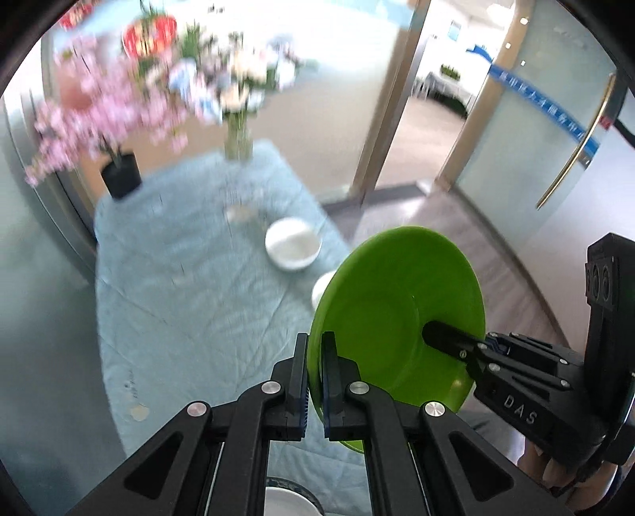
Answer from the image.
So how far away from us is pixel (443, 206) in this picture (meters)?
The camera is 1.600 m from pixel (443, 206).
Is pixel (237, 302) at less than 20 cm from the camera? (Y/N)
N
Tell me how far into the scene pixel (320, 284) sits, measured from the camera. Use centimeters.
That's 48.0 cm.
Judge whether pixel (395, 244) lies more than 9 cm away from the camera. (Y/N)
Y
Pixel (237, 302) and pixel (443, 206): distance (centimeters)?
Somewhere around 168.5 cm.
